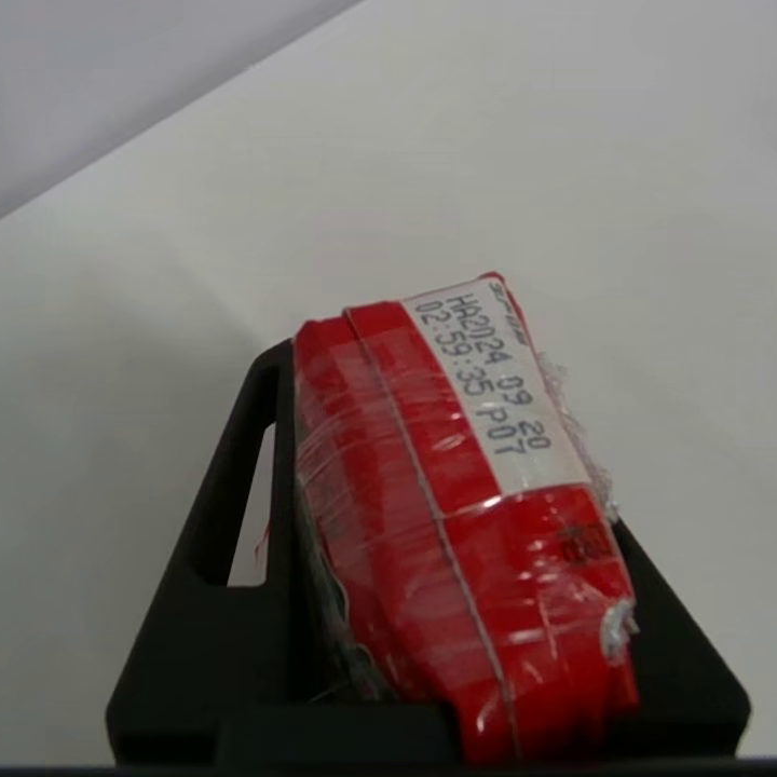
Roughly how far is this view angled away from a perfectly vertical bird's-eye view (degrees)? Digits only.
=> 27
